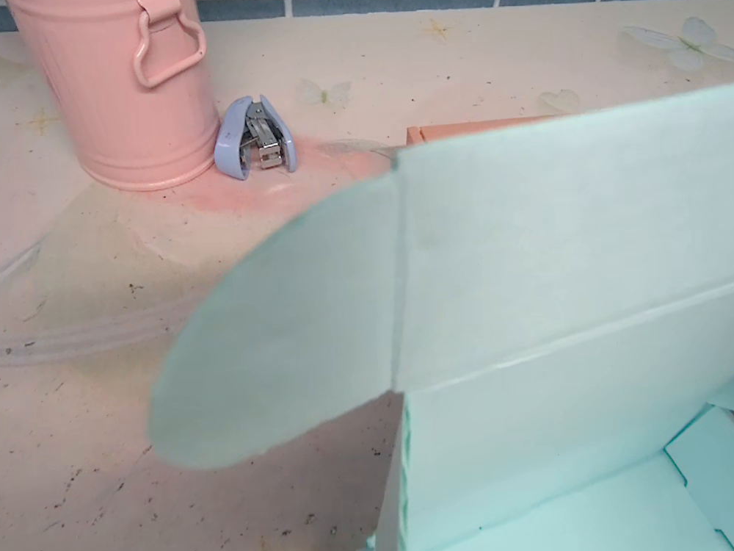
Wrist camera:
Taking depth into account, what's the distance between the surface at (447, 55) and the surface at (732, 53) in cm?
Going straight from the surface at (447, 55) to the surface at (732, 53) covers 30 centimetres.

Is the surface at (447, 55) nearer the camera than the surface at (660, 466), or is it the reverse?
Between the surface at (660, 466) and the surface at (447, 55), the nearer to the camera turns out to be the surface at (660, 466).

Which one is more in the foreground, the surface at (728, 203) or the surface at (111, 111)?
Of the surface at (728, 203) and the surface at (111, 111), the one in front from the camera's view is the surface at (728, 203).

How far back from the lens is the surface at (75, 355) in cm?
The image puts the surface at (75, 355) at a depth of 26 centimetres.

Between the surface at (732, 53) and the surface at (105, 227), which is further from where the shot was taken?
Of the surface at (105, 227) and the surface at (732, 53), the more distant from the viewpoint is the surface at (732, 53).

Let me check the distance from the surface at (105, 227) to the surface at (111, 111). [cm]
A string stretched from the surface at (105, 227) to the surface at (111, 111) would measure 6 centimetres.

